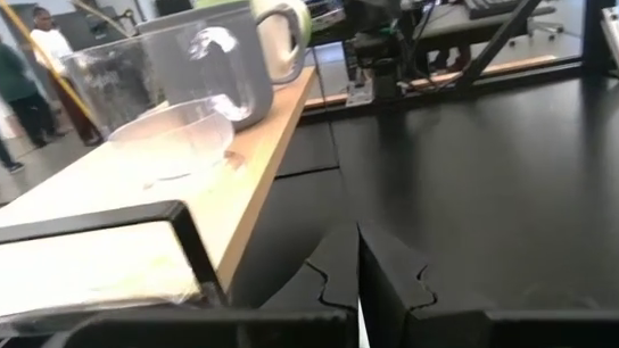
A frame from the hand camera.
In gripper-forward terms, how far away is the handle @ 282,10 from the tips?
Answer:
0.249 metres
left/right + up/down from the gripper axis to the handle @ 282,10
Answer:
0.046 metres left, then 0.078 metres up
